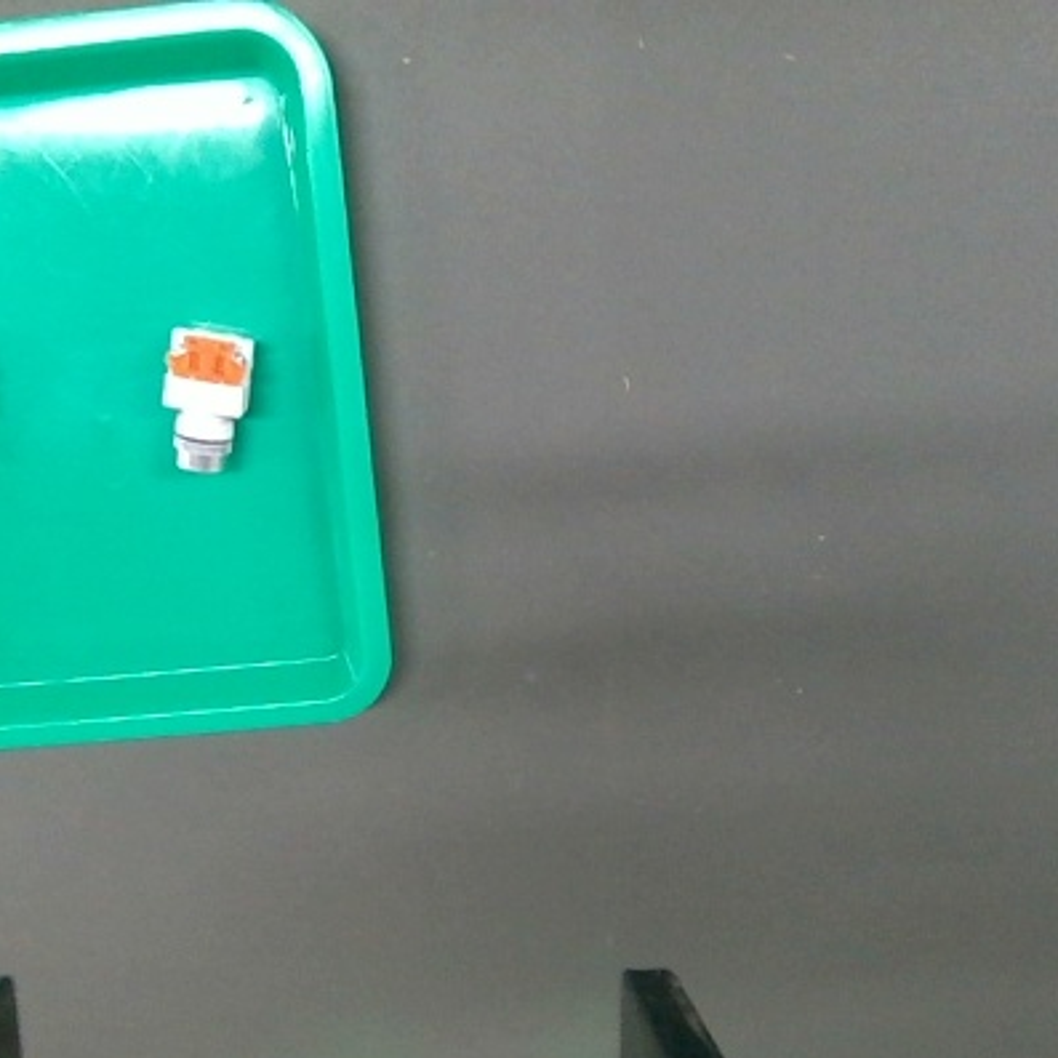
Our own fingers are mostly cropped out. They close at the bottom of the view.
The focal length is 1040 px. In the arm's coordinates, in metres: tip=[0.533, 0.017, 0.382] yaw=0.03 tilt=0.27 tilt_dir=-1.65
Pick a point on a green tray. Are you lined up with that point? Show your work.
Green tray: pixel (51, 187)
Spot straight below the gripper: (390, 506)
Gap right in the picture ≈ -0.153 m
Gap up in the picture ≈ 0.153 m
Picture right, in the arm's axes = (cos(yaw), sin(yaw)) = (cos(0.03), sin(0.03)) = (1.000, 0.030)
Picture up, in the arm's axes = (-sin(yaw), cos(yaw)) = (-0.030, 1.000)
Move = gap right × picture right + gap up × picture up = -0.153 × (1.000, 0.030) + 0.153 × (-0.030, 1.000) = (-0.158, 0.148) m
Target = tip + move = (0.533, 0.017) + (-0.158, 0.148) = (0.375, 0.165) m
Length of the move = √((-0.158)² + 0.148²) = 0.216 m
Lined up (within 0.02 m)? 0.216 ≥ 0.02, so no
